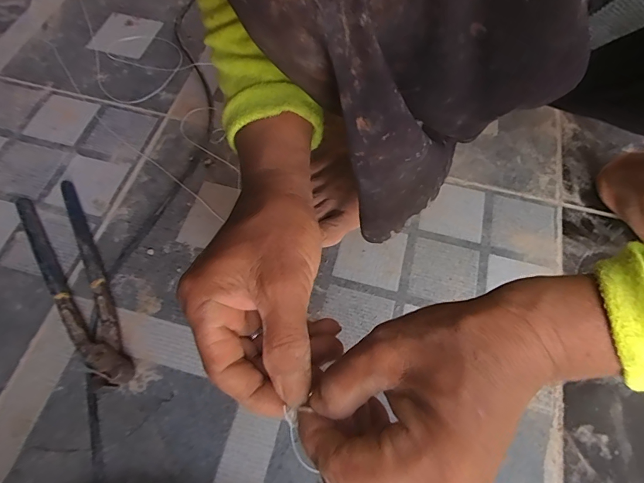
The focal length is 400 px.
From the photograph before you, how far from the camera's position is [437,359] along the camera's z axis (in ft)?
0.557

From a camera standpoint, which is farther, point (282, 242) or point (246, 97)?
point (246, 97)

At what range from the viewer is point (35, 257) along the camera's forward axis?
0.417 metres

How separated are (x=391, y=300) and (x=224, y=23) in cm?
28.9

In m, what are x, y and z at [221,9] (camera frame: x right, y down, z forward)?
(-0.067, -0.155, 0.268)

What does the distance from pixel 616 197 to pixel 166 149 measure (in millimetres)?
524

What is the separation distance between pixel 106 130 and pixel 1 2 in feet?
1.000

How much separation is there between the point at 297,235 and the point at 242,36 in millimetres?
149

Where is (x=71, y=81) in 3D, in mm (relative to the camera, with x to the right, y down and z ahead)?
(-335, -215, 539)

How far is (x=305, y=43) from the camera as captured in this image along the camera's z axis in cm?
13.5

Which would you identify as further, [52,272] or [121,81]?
[121,81]

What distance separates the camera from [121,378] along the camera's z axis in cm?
35.4

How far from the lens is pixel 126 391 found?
370mm

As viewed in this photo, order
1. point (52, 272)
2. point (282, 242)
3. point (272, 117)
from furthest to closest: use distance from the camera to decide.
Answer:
point (52, 272) > point (272, 117) > point (282, 242)

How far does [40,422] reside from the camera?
1.165 feet

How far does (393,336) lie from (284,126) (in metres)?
0.146

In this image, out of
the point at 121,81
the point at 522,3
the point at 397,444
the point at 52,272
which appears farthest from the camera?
the point at 121,81

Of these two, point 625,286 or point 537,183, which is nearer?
point 625,286

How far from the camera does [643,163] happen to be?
40.4cm

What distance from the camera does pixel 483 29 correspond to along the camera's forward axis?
0.446 ft

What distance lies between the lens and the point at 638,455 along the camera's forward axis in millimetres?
351

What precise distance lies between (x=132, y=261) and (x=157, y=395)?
0.143 m

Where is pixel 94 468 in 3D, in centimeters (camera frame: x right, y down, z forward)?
(-19.2, 19.1, 33.8)
